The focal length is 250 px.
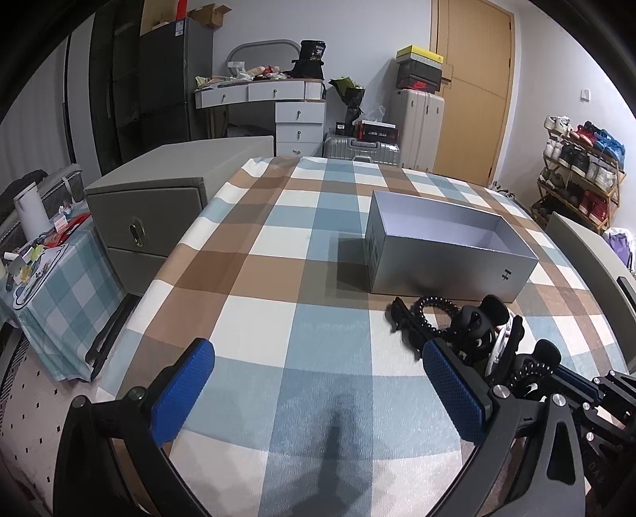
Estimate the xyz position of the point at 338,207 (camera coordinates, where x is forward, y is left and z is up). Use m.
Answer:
(0.355, -0.030, 0.095)

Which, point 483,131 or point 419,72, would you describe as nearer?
point 419,72

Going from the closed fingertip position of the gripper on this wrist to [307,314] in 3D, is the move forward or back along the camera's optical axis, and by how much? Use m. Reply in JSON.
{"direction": "forward", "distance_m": 0.071}

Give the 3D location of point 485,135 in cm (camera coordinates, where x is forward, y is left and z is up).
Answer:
(166.5, -159.4, 131.0)

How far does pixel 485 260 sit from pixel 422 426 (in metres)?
0.15

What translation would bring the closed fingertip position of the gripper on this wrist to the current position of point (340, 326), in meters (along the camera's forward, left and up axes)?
(0.063, -0.018, -0.009)

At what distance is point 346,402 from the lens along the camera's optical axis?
0.477ft

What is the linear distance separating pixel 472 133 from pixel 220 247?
246.4cm

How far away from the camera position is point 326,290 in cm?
22.4

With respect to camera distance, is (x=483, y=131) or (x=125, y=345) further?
(x=483, y=131)

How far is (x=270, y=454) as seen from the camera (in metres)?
0.12

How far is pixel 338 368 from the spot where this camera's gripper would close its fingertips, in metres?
0.05

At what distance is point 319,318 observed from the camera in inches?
7.87

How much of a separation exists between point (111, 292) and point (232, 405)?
0.75 meters

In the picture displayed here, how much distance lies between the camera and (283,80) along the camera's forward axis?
1.24m

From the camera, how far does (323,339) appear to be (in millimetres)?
184

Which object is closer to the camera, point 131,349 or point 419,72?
point 131,349

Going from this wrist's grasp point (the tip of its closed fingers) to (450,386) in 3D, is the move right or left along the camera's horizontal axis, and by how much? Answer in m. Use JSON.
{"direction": "right", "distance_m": 0.051}

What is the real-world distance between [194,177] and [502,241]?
1.488ft

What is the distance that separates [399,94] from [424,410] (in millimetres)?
1953

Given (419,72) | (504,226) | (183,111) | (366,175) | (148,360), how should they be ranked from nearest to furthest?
(148,360), (504,226), (366,175), (419,72), (183,111)

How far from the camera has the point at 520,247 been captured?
20.7 centimetres

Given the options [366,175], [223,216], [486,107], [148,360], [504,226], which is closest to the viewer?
[148,360]

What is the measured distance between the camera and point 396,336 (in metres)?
0.19

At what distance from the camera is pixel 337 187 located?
0.42 meters

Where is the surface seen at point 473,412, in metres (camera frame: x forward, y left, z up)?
(0.058, -0.051, -0.046)

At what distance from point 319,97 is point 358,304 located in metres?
1.69
